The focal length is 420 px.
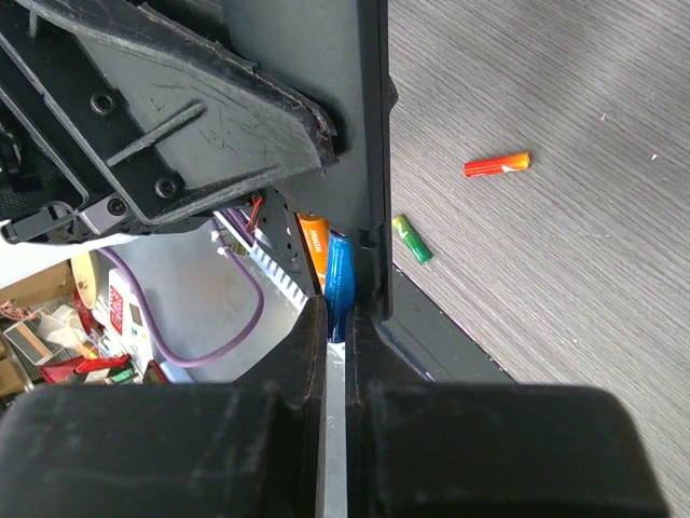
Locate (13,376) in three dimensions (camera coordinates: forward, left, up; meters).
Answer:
(3.150, 2.512, -0.884)

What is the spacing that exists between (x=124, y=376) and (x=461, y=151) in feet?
2.488

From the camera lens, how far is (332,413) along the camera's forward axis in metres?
0.463

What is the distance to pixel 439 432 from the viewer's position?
0.033 m

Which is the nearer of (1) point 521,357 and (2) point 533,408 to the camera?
(2) point 533,408

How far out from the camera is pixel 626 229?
245mm

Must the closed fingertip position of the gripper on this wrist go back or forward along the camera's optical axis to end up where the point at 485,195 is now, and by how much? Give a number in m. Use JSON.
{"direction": "forward", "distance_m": 0.142}

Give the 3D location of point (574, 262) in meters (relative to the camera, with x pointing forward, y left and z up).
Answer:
(0.269, -0.146, -0.003)

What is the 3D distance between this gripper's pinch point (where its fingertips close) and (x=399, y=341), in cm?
23.9

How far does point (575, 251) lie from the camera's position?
266 millimetres

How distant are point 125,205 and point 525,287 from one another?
25.3 cm

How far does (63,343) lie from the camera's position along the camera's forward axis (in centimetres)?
293.9

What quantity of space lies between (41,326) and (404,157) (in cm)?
357.2

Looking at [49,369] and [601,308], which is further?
[49,369]

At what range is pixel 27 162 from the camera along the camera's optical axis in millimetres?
202

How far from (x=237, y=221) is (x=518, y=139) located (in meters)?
0.308

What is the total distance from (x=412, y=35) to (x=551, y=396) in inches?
12.07

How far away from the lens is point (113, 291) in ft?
2.299

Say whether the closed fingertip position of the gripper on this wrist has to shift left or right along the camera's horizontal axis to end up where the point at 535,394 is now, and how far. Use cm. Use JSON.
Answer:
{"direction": "right", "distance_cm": 1.8}

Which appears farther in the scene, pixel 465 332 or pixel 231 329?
pixel 231 329

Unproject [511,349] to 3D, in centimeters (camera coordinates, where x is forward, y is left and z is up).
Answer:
(31.3, -12.3, -6.7)

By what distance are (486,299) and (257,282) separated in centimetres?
26.5

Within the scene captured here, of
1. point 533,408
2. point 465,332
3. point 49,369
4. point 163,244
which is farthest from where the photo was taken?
point 49,369

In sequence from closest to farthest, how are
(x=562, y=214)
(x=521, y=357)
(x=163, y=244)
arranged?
(x=562, y=214) < (x=521, y=357) < (x=163, y=244)

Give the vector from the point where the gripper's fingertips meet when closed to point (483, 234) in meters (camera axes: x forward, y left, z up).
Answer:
(0.151, -0.100, 0.035)

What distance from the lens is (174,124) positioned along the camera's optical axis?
0.112 metres

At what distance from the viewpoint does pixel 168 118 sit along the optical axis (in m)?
0.117
